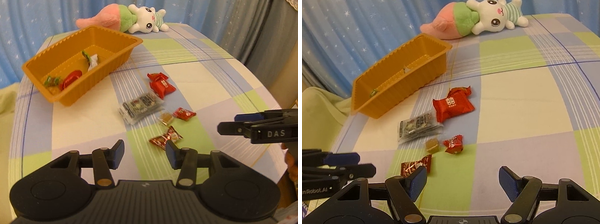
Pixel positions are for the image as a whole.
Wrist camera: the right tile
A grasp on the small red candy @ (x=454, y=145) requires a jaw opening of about 24 mm.
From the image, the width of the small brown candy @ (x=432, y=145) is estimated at 24 mm.
